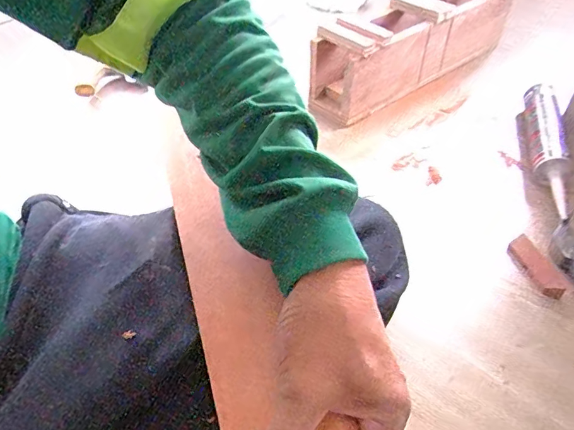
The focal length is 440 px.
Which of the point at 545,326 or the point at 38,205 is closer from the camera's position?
the point at 38,205

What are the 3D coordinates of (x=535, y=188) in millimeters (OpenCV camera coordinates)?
(348, -36, 653)

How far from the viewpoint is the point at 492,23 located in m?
0.935

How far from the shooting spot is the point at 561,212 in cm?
58.5

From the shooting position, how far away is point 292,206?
0.901 feet

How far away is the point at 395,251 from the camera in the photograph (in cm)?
42.2

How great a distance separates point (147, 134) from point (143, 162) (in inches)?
2.37

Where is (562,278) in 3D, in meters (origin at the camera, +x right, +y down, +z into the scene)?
(0.316, 0.075, 0.530)

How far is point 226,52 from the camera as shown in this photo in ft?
1.025

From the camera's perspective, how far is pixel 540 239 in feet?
1.894

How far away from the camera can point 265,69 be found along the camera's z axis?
322mm

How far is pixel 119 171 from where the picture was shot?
932 mm

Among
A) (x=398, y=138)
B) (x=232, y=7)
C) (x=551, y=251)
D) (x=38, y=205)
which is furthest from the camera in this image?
(x=398, y=138)

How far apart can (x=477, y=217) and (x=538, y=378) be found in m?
0.278

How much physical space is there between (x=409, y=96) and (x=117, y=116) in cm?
58.5

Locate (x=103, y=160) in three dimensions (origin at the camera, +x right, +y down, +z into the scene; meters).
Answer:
(-0.389, -0.115, 0.922)

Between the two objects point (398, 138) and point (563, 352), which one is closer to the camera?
point (563, 352)

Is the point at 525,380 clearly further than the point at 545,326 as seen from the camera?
No

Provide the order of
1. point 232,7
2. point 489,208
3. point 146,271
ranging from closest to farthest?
point 232,7
point 146,271
point 489,208

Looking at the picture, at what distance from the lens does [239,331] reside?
0.314m

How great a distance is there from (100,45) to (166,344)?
0.231 metres

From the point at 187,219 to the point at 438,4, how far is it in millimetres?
697

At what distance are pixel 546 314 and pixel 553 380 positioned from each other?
0.083 metres
